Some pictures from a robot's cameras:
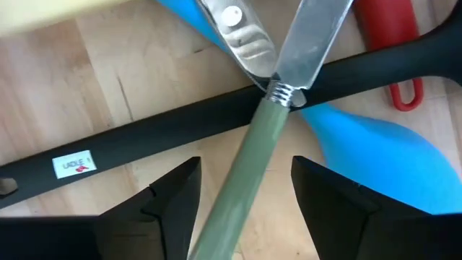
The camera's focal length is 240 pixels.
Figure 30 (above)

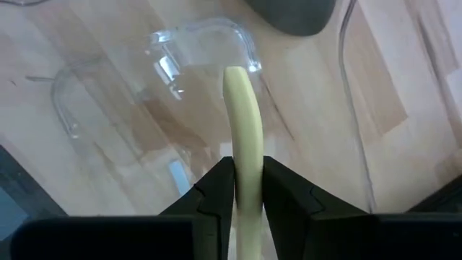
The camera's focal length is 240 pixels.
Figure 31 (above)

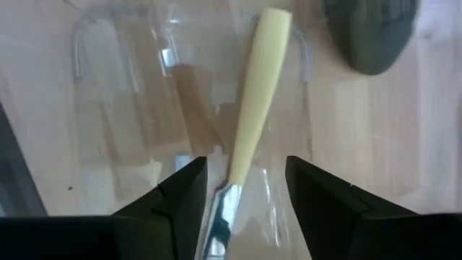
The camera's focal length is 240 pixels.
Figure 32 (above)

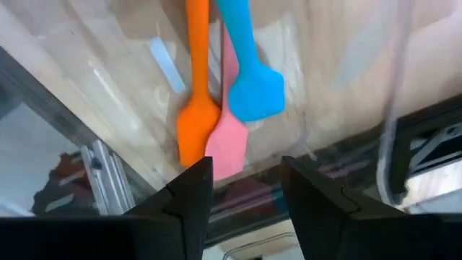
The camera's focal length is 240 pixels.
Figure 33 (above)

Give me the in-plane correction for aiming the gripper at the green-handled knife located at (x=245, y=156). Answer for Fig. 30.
4 mm left / 10 mm up.
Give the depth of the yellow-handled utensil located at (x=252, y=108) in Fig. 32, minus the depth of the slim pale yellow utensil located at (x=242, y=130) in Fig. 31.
53 mm.
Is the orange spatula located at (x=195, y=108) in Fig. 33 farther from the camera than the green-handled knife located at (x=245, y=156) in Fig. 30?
Yes.
